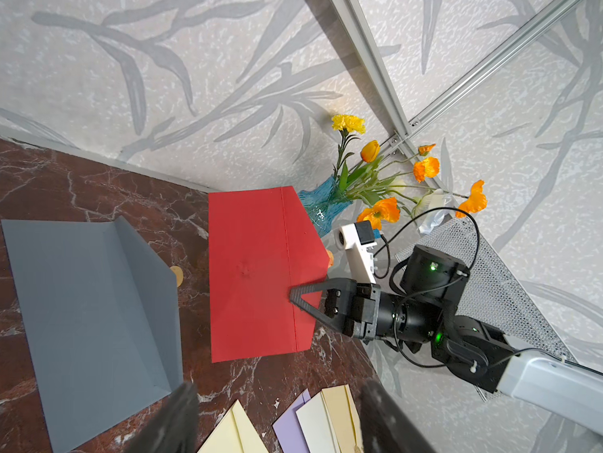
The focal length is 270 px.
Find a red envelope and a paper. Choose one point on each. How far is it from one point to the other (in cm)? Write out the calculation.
Red envelope: pixel (266, 248), depth ≈ 35.6 cm
Paper: pixel (93, 281), depth ≈ 31.4 cm
Difference in the image plane ≈ 20.0 cm
Depth difference = 35.6 − 31.4 = 4.2 cm
Total distance = √(difference in the image plane² + depth difference²) = √(20.0² + 4.2²) = 20.4 cm
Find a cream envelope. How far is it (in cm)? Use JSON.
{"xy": [319, 435], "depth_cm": 44.8}
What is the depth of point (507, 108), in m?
0.676
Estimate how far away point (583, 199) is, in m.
0.592
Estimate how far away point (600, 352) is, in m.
0.562
